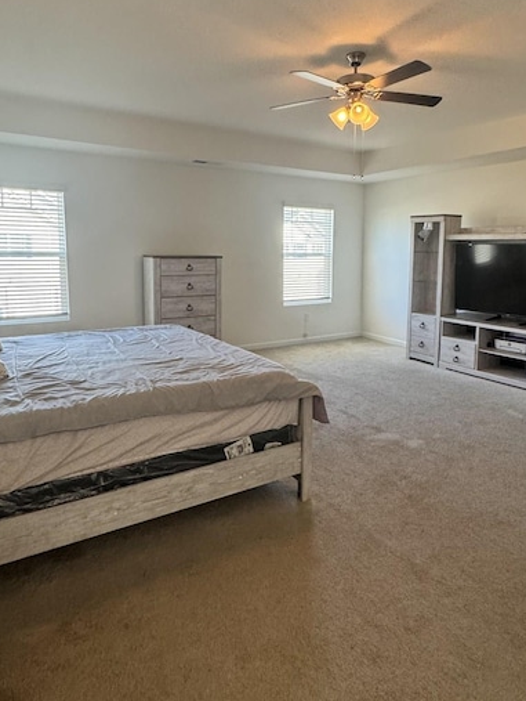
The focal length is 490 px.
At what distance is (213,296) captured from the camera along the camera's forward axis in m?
5.39

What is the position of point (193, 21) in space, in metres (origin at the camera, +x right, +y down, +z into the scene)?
(-0.38, -1.84, 2.57)

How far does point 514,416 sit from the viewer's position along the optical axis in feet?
12.9

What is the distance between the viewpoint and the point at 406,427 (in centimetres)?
373

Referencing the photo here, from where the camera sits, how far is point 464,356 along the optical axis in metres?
5.21

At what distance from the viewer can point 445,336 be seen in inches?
214

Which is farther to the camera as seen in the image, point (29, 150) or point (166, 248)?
point (166, 248)

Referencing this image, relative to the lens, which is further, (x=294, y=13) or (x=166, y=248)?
(x=166, y=248)

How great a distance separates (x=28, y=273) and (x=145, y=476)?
11.4 feet

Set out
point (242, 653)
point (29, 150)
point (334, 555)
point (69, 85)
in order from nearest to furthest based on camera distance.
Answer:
point (242, 653)
point (334, 555)
point (69, 85)
point (29, 150)

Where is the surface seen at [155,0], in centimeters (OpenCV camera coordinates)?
(-55, -180, 237)

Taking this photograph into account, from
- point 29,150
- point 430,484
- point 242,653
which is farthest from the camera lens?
point 29,150

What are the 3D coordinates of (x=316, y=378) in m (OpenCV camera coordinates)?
(0.57, 0.26, 5.08)

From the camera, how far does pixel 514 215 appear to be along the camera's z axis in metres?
5.02

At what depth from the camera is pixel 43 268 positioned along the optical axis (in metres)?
5.01

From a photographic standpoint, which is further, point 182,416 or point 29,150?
point 29,150

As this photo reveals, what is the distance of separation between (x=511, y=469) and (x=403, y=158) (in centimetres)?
384

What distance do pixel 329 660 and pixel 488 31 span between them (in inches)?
125

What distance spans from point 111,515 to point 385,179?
557 centimetres

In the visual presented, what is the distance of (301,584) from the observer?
212 centimetres

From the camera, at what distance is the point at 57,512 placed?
2.13m

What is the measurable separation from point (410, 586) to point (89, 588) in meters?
1.32

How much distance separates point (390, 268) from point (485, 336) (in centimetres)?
195
